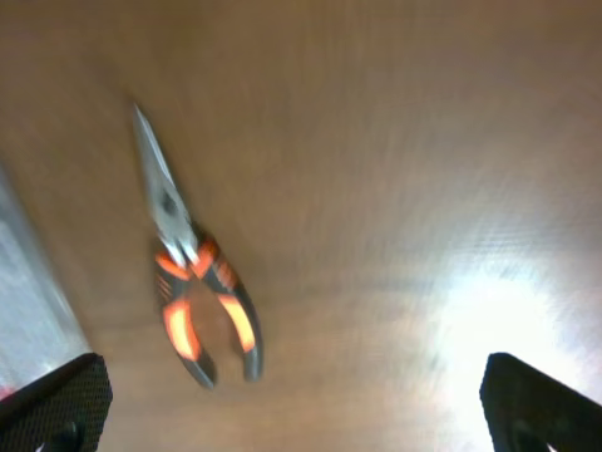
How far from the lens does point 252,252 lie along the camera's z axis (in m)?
0.237

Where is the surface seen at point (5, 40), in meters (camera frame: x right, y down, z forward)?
(-0.146, -0.091, 0.195)

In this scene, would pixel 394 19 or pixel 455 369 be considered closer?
pixel 394 19

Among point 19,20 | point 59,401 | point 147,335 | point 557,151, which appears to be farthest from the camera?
point 147,335

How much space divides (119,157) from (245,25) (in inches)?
3.74

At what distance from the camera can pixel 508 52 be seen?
0.199 m

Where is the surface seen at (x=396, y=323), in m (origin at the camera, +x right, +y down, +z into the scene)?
(0.060, 0.060, 0.255)

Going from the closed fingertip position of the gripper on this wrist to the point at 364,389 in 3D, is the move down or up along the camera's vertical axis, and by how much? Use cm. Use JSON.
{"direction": "down", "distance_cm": 7.5}

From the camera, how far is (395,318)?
0.832ft

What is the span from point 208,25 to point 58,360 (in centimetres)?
22.4

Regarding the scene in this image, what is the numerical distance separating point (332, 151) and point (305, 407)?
0.176 metres

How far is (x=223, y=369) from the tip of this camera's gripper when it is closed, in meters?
0.189

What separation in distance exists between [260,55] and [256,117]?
0.097 feet

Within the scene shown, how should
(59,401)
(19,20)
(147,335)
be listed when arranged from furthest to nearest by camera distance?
(147,335) > (19,20) > (59,401)

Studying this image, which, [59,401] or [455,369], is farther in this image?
[455,369]

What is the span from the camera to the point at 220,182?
221mm

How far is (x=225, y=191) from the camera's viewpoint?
223mm

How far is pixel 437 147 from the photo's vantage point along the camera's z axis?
0.707 ft

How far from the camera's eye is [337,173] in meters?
0.220

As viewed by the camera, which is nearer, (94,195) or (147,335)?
(94,195)

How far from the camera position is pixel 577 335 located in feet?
0.851

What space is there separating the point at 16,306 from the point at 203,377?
124 millimetres

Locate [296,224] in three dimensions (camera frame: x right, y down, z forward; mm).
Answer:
(-3, -1, 230)

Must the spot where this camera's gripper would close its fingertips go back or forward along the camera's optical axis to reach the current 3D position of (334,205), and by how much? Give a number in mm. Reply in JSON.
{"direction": "forward", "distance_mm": 132}

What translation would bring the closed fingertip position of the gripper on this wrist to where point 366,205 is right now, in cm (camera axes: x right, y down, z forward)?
(3.9, -4.6, 13.2)

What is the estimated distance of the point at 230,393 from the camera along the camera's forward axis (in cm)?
27.5

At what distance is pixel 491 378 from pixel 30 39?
0.239 meters
